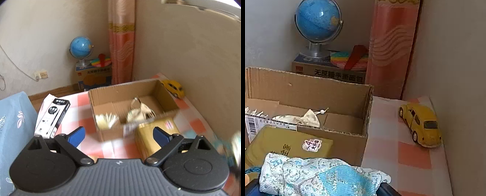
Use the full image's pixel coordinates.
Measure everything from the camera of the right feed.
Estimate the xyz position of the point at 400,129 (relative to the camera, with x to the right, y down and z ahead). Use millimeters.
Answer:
(64, 55, 489)

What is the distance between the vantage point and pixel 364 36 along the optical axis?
1.343 meters

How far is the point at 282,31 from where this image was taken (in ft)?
4.380

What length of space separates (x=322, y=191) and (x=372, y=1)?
124.5cm

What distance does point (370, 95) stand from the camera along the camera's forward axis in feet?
1.433

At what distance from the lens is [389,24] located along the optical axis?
88.6 centimetres

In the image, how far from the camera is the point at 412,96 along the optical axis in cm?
85.4

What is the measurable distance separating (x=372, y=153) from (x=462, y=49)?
0.234 metres

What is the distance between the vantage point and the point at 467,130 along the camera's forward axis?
0.377m

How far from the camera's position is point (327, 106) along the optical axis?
47.9cm

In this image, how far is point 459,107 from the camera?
16.94 inches

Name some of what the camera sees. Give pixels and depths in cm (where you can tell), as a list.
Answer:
- blue cloth pouch (327, 194): 12.4 cm
- cardboard box (294, 106): 48.2 cm
- blue globe (319, 20): 110.5 cm
- gold packet (276, 150)
- yellow toy car (421, 124): 45.3 cm

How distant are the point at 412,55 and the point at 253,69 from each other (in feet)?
2.066

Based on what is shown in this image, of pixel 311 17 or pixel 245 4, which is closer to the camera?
pixel 311 17

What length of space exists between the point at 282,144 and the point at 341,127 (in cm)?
15.4

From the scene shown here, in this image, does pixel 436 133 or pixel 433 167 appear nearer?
pixel 433 167

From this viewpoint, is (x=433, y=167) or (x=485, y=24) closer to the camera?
(x=485, y=24)

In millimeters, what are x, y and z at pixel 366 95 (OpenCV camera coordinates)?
(2, -5, 465)
